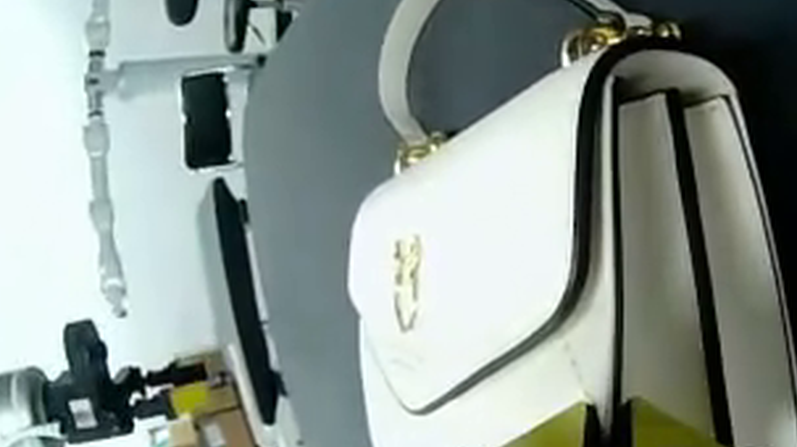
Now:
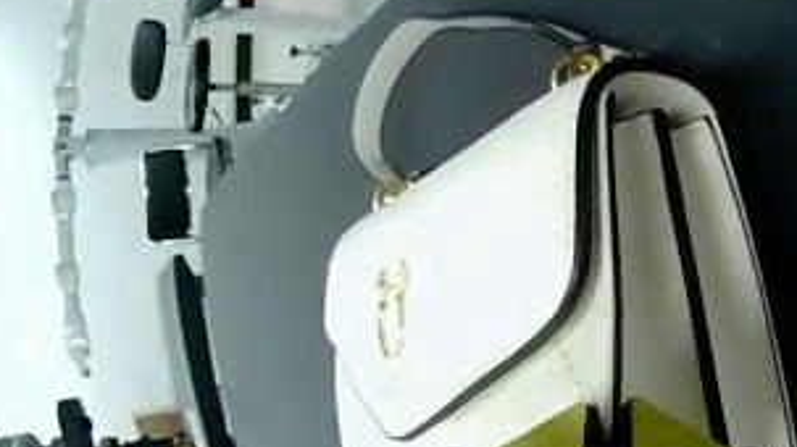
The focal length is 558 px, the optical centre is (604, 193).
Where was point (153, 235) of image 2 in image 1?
[192, 162]
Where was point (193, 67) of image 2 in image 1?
out of view
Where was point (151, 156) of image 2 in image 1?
[189, 81]
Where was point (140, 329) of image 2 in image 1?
[180, 268]
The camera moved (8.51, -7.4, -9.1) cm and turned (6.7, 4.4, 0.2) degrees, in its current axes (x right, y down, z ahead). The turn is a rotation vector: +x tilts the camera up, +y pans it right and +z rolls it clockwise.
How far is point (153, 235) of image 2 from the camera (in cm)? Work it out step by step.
Same point in image 1: (192, 162)
Lens distortion: too large to triangulate
Estimated depth ≈ 142.3 cm
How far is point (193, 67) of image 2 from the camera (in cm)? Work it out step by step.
Same point in image 1: out of view, so can't triangulate
Estimated depth ≈ 141.2 cm
